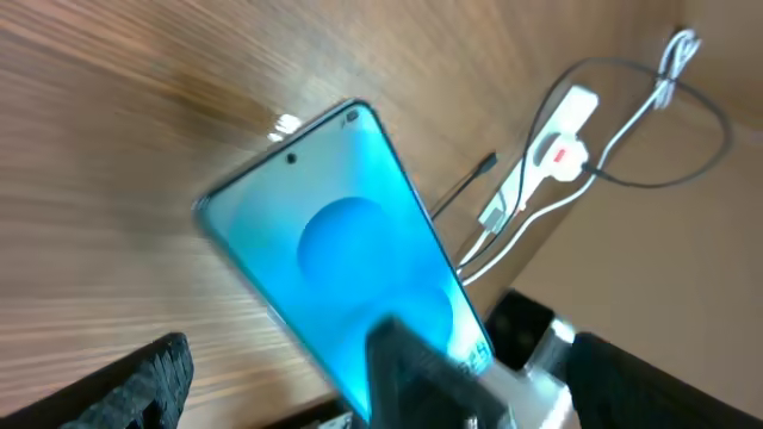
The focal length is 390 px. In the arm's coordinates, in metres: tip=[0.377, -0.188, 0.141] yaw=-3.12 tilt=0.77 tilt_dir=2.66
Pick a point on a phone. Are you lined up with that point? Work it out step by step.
Phone: pixel (316, 221)
Where the gripper would land, going straight down: (274, 231)
Offset right in the image ≈ 0.014 m
Offset up in the image ≈ -0.003 m
Image right, in the arm's axes = (cos(yaw), sin(yaw)) = (cos(-3.12), sin(-3.12)) = (-1.000, -0.022)
Image up, in the arm's axes = (-sin(yaw), cos(yaw)) = (0.022, -1.000)
Move = offset right · image right + offset up · image up = 0.014 · (-1.000, -0.022) + (-0.003) · (0.022, -1.000) = (-0.014, 0.003) m
Goal = tip + move = (0.377, -0.188) + (-0.014, 0.003) = (0.363, -0.185) m
Length of the move = √((-0.014)² + 0.003²) = 0.014 m
Lined up (within 0.02 m)? 0.014 < 0.02, so yes
